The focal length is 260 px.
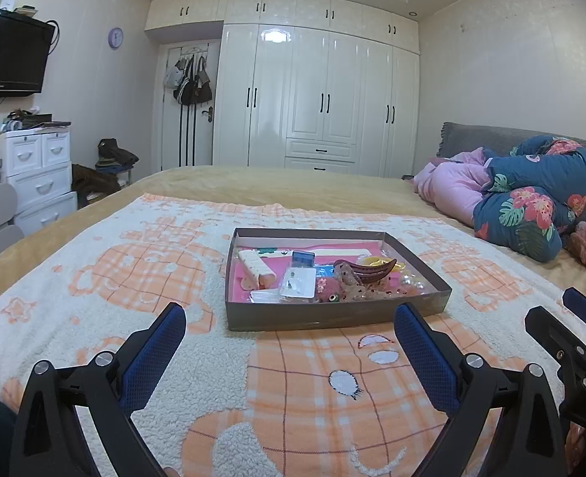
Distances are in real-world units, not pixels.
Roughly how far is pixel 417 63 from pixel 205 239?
3348 millimetres

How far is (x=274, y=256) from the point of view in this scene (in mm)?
440

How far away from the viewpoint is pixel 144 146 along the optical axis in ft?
8.924

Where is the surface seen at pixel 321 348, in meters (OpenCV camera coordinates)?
(0.030, 0.113, 0.247)

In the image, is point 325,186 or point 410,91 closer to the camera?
point 325,186

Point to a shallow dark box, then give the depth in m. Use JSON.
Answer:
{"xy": [330, 320], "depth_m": 0.277}

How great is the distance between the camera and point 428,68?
2.224 m

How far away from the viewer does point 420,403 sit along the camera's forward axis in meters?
0.173

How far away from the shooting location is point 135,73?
6.698ft

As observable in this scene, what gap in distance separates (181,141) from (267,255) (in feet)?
10.310

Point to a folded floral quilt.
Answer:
[535, 195]

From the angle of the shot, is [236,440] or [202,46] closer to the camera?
[236,440]

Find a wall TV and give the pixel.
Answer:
[1, 53]

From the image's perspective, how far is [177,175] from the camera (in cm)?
120.7

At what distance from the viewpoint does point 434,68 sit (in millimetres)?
2132

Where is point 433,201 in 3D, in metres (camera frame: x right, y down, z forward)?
(0.638, -0.165, 1.031)

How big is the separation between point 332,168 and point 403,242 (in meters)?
2.386

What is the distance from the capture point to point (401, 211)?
87.8 centimetres

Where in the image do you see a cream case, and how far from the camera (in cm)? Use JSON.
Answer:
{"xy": [255, 266], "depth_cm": 32.7}

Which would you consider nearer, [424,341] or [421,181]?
[424,341]

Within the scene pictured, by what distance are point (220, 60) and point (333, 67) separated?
1.244 metres
